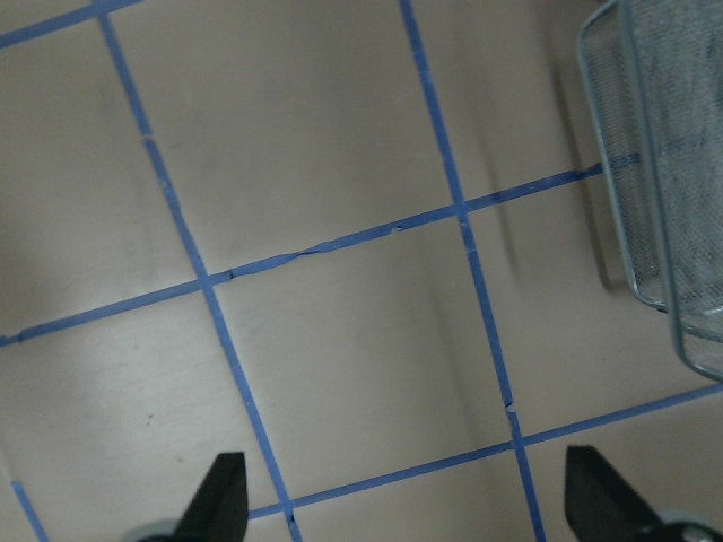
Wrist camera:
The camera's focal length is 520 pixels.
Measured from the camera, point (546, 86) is 44.1 centimeters away.
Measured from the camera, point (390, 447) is 50.9 centimeters away.
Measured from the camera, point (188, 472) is 50.8 centimeters away.
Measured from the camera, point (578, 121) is 44.8 centimeters away.
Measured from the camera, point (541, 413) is 50.6 centimeters away.
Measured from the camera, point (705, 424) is 51.3 centimeters away.
